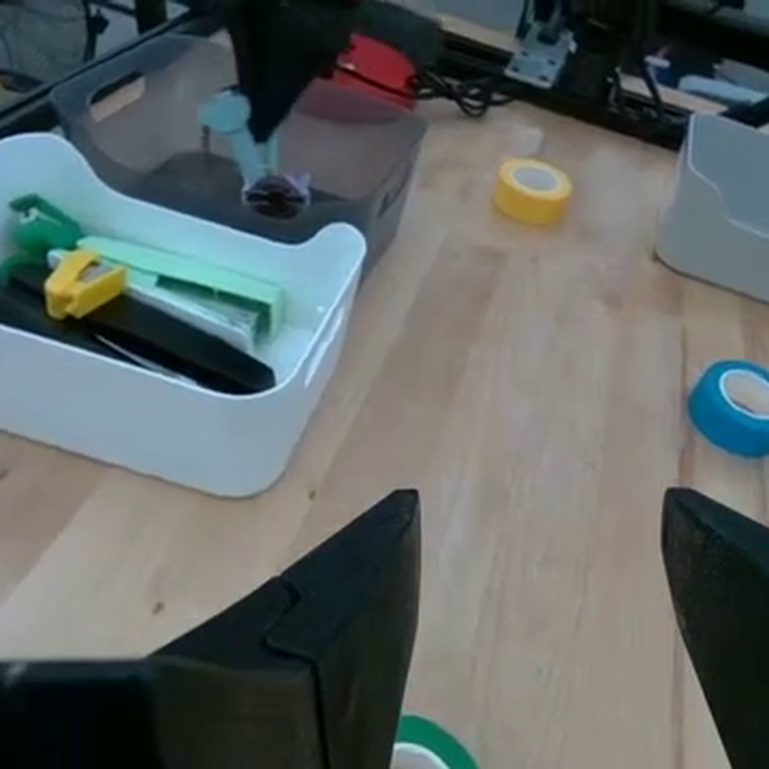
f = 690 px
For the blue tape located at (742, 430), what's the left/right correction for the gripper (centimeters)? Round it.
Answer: right: 15 centimeters
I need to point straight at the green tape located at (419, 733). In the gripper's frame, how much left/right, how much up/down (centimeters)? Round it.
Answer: left: 3 centimeters and down: 15 centimeters
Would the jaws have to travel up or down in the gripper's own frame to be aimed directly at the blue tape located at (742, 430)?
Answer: down
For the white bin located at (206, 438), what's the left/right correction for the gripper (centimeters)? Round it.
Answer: left: 12 centimeters
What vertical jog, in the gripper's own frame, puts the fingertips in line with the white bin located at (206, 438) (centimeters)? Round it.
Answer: down: 6 centimeters
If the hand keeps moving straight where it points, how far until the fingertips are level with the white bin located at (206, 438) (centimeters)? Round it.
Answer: 17 centimeters
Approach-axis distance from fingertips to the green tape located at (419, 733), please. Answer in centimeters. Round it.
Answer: 10 centimeters
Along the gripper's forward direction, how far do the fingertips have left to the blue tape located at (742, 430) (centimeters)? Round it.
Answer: 29 centimeters
